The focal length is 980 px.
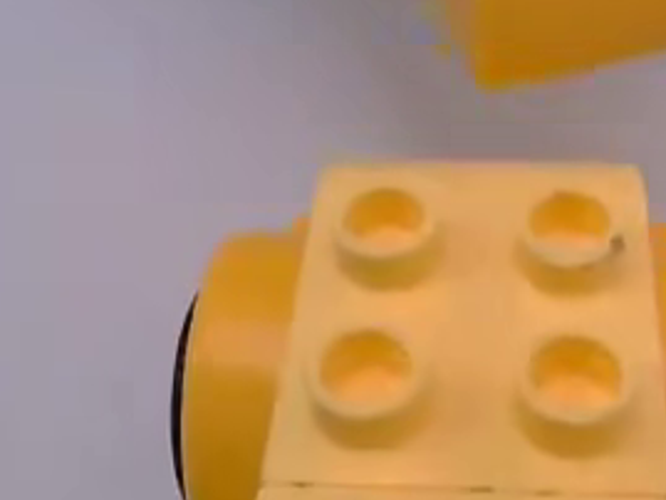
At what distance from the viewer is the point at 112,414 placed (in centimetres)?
12.9

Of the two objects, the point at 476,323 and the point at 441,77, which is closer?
the point at 476,323

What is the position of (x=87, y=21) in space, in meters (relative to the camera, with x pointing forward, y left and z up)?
(0.191, 0.045, 0.042)

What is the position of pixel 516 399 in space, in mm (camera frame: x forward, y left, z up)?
(76, -15, -12)

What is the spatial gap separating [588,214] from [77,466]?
0.073 meters

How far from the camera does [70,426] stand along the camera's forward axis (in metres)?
0.129

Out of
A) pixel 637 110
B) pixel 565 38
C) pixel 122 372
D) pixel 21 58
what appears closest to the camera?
pixel 565 38

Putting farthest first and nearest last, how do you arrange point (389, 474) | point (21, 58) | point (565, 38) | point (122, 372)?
point (21, 58)
point (122, 372)
point (565, 38)
point (389, 474)

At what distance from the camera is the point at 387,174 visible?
9.4cm

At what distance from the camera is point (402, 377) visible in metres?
0.080

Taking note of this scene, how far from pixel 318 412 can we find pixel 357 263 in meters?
0.015

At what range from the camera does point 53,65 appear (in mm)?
183

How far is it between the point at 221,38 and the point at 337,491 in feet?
0.412

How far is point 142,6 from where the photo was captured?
19.3cm

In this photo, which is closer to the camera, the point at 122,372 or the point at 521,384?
the point at 521,384

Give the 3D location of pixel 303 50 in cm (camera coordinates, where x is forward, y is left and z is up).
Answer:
(17.9, 0.5, 3.5)

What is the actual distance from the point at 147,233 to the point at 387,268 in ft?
0.241

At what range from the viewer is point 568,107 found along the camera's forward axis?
16.1cm

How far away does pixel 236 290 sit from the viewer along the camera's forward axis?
0.313 feet

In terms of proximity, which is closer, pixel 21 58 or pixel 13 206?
pixel 13 206

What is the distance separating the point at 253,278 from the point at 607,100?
0.292ft

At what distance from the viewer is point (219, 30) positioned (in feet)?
0.607

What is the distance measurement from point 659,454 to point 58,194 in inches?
4.46
